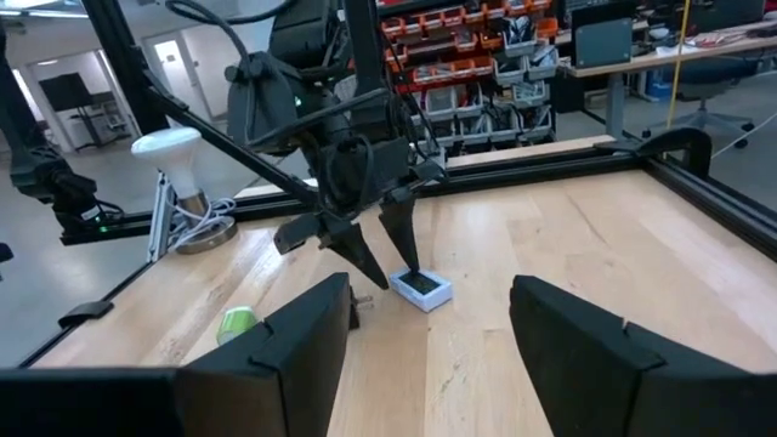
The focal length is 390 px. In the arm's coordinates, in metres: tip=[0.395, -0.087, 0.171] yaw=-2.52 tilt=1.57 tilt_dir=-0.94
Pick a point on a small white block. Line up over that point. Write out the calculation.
Small white block: pixel (427, 301)
Spot straight below the gripper: below the picture
Error right in the picture ≈ 0.001 m
Error up in the picture ≈ 0.217 m
Picture right, in the arm's axes = (cos(yaw), sin(yaw)) = (cos(-2.52), sin(-2.52)) = (-0.813, -0.582)
Picture up, in the arm's axes = (-sin(yaw), cos(yaw)) = (0.582, -0.813)
Move = error right · picture right + error up · picture up = 0.001 · (-0.813, -0.582) + 0.217 · (0.582, -0.813) = (0.125, -0.177) m
Target = tip + move = (0.395, -0.087) + (0.125, -0.177) = (0.520, -0.264) m
Distance to move = √(0.125² + (-0.177)²) = 0.217 m
Lined up to begin with (within 0.02 m)? 0.217 ≥ 0.02, so no
